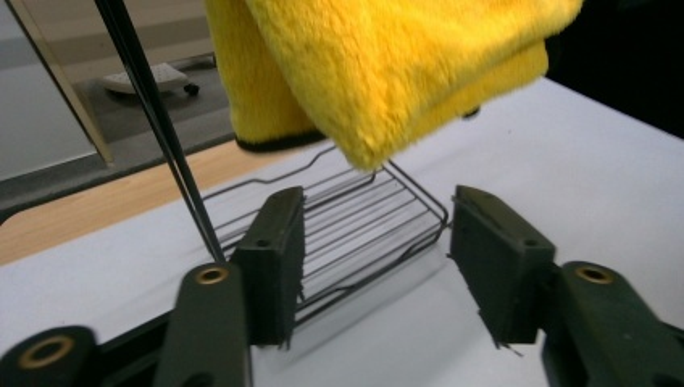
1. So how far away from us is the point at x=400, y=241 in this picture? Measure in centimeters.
36.1 centimeters
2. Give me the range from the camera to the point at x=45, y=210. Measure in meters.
0.392 meters
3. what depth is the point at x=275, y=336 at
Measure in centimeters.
7.6 centimeters
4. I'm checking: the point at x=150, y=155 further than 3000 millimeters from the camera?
no
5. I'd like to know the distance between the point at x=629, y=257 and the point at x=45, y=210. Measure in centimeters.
63.1 centimeters
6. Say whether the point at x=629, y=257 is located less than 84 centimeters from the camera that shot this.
yes
